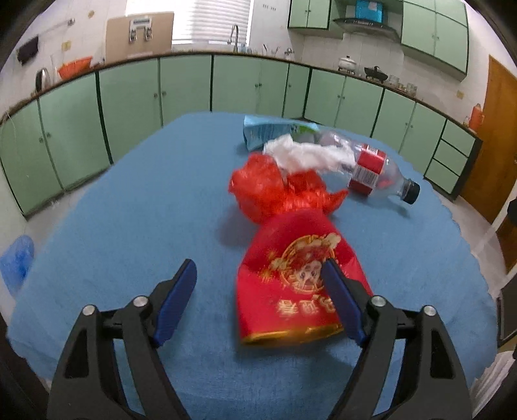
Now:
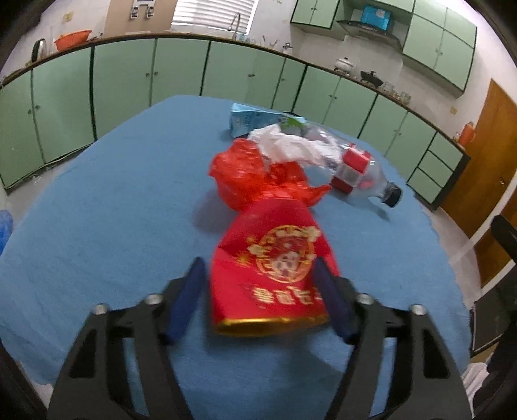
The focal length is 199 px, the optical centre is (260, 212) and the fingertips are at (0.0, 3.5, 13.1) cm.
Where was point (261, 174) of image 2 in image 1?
[279, 187]
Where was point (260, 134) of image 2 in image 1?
[274, 147]
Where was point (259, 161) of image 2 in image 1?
[276, 173]
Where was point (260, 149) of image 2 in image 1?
[275, 161]
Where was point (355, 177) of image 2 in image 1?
[372, 178]
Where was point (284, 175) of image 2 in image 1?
[302, 185]
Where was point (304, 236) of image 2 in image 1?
[325, 244]
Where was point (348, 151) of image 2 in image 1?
[362, 153]
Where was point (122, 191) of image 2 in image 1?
[144, 214]
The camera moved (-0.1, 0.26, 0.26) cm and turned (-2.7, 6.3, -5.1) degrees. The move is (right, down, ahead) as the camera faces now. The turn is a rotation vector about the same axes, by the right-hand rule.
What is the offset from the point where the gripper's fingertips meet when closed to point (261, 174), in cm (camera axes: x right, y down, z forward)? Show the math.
In image 1: (279, 187)
Lens distortion: small
Without the rotation = (279, 187) rotated by (2.7, -6.3, 5.1) degrees = (260, 178)
Shift in y = 178 − 174 = 4 px, too small to triangulate
Depth ≈ 14.2 cm
Right of the camera = (x − centre x) × depth / focal length = (261 − 260) × 14.2 / 199 = 0.1 cm
Down from the camera = (y − centre y) × depth / focal length = (174 − 212) × 14.2 / 199 = -2.7 cm
From the fingertips = (right, down, depth) − fingertips = (0.1, -2.7, 14.2) − (0.0, 3.5, 13.1) = (0.1, -6.2, 1.1) cm
Between the fingers? no
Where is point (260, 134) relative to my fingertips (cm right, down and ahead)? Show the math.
In image 1: (274, 147)
Lens distortion: small
Without the rotation = (274, 147) rotated by (2.7, -6.3, 5.1) degrees = (258, 137)
Shift in y = 137 − 134 = 3 px, too small to triangulate
Depth ≈ 16.5 cm
Right of the camera ≈ 0.0 cm
Down from the camera ≈ -6.8 cm
From the fingertips = (right, down, depth) − fingertips = (0.0, -6.8, 16.5) − (0.0, 3.5, 13.1) = (0.0, -10.3, 3.4) cm
Between the fingers? no
